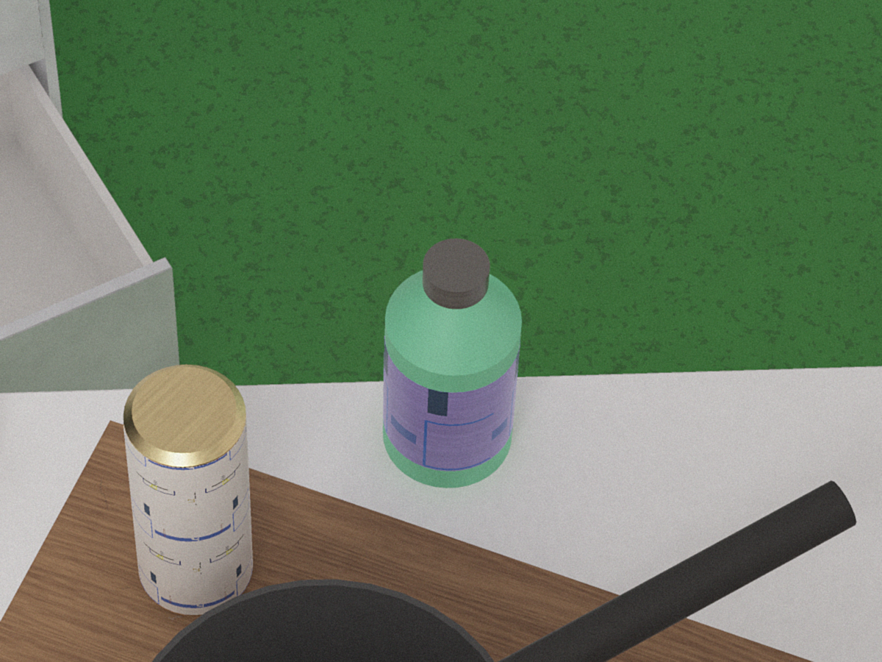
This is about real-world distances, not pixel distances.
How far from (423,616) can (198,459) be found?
11.8 centimetres

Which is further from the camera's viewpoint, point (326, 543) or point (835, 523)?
point (326, 543)

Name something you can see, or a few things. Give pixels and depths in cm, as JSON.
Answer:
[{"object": "bottle", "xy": [450, 368], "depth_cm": 135.0}]

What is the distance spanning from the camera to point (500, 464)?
56.51 inches

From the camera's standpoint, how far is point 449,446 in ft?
4.587

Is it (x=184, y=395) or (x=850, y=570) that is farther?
(x=850, y=570)

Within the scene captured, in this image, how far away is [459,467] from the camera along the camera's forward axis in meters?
1.413

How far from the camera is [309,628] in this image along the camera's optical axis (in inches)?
51.60

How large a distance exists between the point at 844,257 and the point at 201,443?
4.325 feet

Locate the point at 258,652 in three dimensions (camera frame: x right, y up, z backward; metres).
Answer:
(-0.080, -0.141, -1.316)

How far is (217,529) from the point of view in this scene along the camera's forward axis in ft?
4.340

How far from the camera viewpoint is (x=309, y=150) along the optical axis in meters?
2.565

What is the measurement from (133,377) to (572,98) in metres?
0.493

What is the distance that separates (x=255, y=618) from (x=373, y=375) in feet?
3.743

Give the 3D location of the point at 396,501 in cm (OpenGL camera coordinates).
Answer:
(-2.1, -8.1, -142.2)

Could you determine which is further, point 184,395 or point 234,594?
point 234,594

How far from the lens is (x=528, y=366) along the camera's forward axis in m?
2.440

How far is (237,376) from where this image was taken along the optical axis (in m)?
2.426
